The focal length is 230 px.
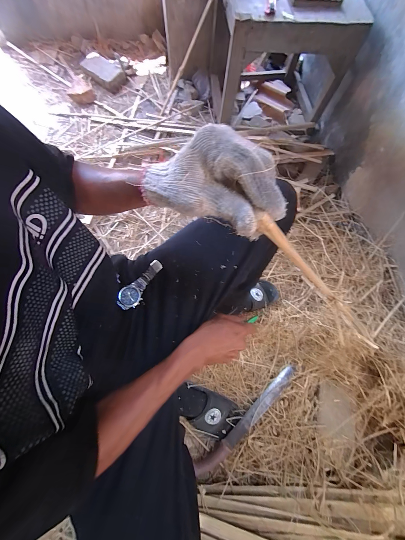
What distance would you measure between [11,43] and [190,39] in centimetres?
116.3

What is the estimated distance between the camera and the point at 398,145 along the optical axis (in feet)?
2.344

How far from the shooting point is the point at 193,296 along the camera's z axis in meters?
0.399

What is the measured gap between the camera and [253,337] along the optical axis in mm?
722

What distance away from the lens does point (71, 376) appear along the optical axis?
11.62 inches

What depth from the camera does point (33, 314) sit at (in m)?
0.261

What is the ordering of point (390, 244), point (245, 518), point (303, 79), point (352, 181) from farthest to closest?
point (303, 79), point (352, 181), point (390, 244), point (245, 518)

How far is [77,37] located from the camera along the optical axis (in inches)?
53.13

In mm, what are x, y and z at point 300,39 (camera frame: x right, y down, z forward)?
(302, -711, 701)

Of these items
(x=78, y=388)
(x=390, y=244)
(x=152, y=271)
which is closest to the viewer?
(x=78, y=388)

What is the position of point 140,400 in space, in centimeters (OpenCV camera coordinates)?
(-8.5, 17.8, 31.1)

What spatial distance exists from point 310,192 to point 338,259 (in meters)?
0.313

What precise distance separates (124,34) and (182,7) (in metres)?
0.591

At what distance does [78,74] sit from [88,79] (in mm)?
97

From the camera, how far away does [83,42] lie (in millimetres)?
1365

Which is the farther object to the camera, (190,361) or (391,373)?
(391,373)

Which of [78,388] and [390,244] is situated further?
[390,244]

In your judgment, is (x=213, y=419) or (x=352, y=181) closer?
(x=213, y=419)

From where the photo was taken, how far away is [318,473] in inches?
22.08

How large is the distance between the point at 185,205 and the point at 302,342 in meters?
0.681

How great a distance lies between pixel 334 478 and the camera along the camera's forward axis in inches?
22.25

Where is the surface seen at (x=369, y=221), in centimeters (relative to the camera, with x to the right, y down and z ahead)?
(62.7, -18.0, 85.3)

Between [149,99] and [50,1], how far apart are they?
2.707 feet
